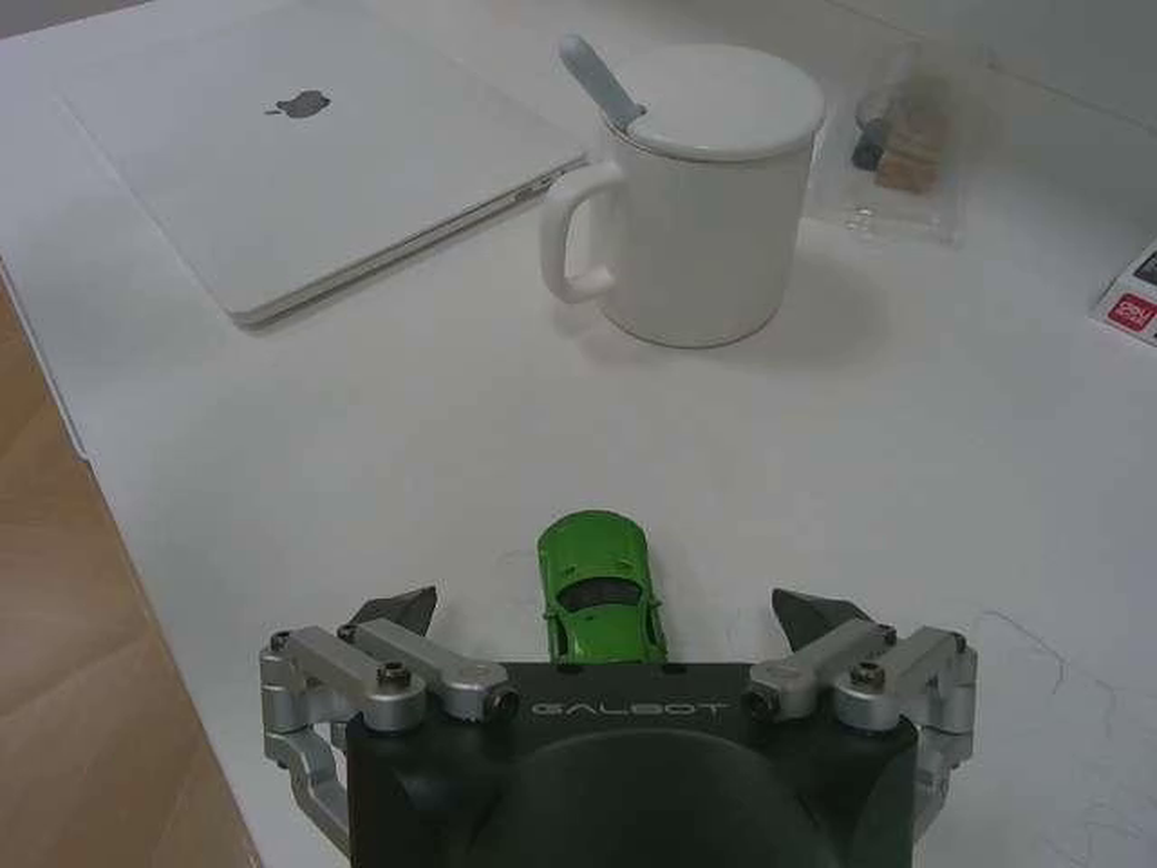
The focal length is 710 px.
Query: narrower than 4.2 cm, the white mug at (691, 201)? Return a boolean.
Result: false
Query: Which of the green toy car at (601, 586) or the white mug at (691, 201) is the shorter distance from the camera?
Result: the green toy car
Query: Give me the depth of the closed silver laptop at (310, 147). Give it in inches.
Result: approximately 16.0 in
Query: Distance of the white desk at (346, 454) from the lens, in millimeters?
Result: approximately 286 mm
